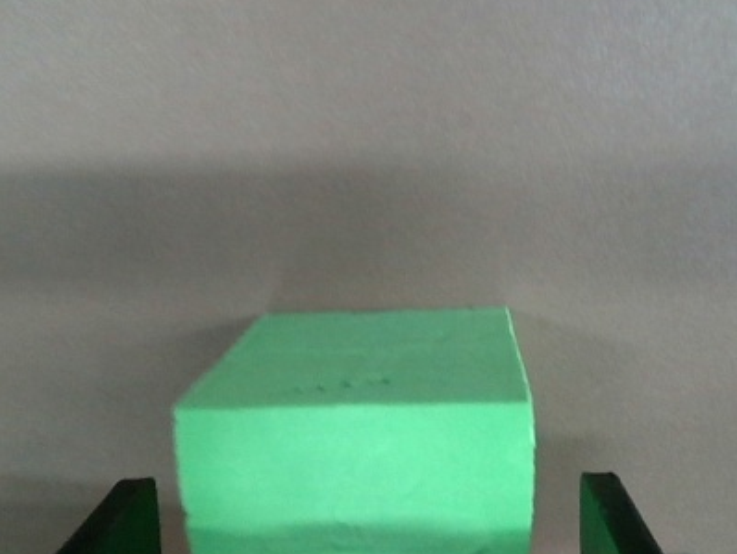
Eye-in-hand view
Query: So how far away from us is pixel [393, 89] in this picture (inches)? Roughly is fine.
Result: Approx. 7 in.
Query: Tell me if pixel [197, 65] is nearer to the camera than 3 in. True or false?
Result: False.
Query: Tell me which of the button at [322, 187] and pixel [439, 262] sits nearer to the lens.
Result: No button visible.
